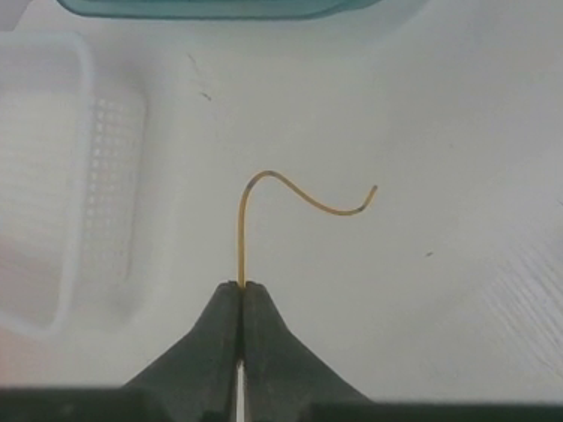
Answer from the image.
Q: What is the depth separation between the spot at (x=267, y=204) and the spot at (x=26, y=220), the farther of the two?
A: 17.0 cm
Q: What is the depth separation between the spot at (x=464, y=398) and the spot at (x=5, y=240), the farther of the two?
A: 27.5 cm
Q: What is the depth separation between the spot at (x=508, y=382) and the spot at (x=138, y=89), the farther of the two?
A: 15.6 cm
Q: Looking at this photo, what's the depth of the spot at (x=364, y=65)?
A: 44.6 cm
